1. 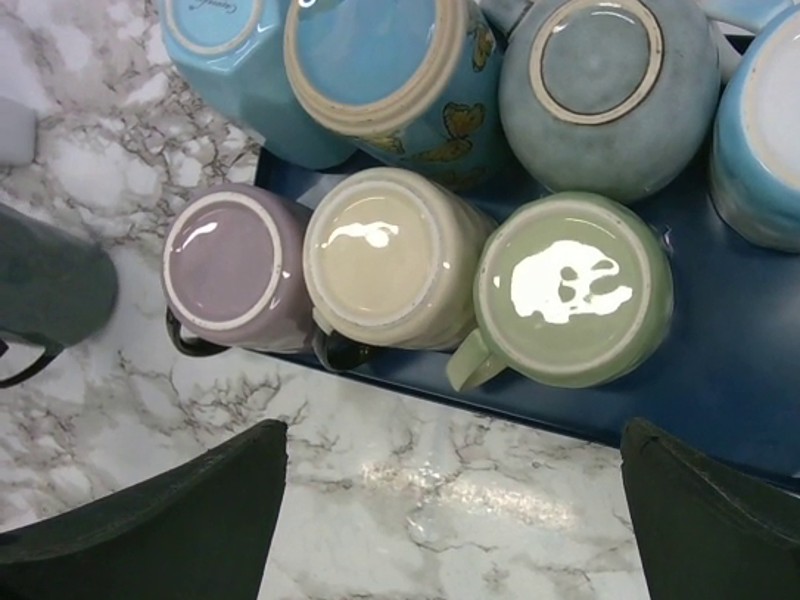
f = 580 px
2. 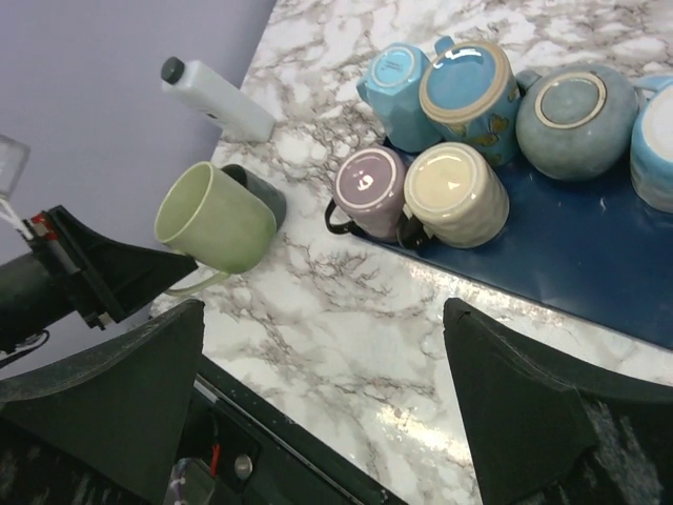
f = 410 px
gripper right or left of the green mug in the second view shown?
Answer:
right
